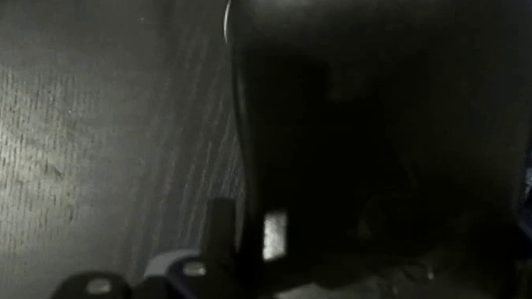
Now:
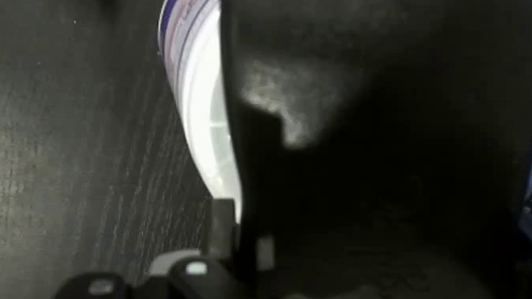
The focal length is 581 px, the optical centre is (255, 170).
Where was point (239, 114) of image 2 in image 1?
moved
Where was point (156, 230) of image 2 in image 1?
[240, 175]
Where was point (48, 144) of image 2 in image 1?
[148, 93]
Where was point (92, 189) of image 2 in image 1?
[184, 136]
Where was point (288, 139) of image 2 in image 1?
moved
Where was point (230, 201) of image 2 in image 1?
on the gripper
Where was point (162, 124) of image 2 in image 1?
hidden
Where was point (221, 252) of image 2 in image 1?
on the gripper
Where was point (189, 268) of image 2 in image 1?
on the gripper
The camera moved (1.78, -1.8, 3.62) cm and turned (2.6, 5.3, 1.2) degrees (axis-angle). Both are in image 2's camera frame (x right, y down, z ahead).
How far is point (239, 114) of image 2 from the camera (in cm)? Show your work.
Same point in image 1: it moved, so can't triangulate
Depth ~ 13.5 cm
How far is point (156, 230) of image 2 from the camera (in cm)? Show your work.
Same point in image 1: (240, 175)
Lens distortion: small
With the camera's turn undone = (240, 175) rotated by (-2.6, -5.3, -1.2) degrees = (186, 202)
Shift in x = 186 - 156 = 30 px
Pixels from centre = 186 - 255 = -69 px
Depth = (focal length * move right - pixels from centre * move ahead) / shift = (581 * 1.78 - (-69) * 3.62) / 30 = (1034.18 - (-249.78)) / 30 = 1283.96 / 30 = 42.8 cm
